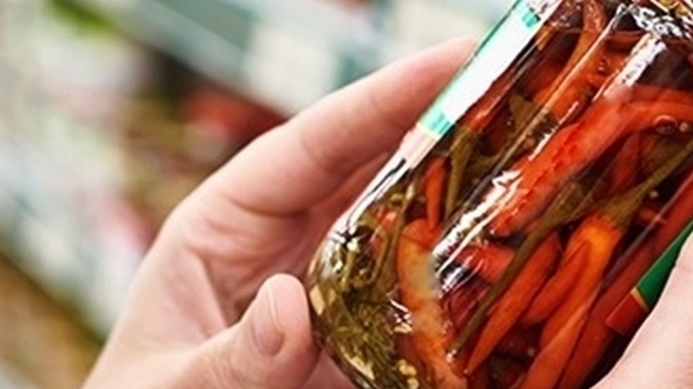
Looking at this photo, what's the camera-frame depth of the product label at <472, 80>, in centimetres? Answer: Looking through the camera, the product label at <472, 80> is about 59.0 cm away.
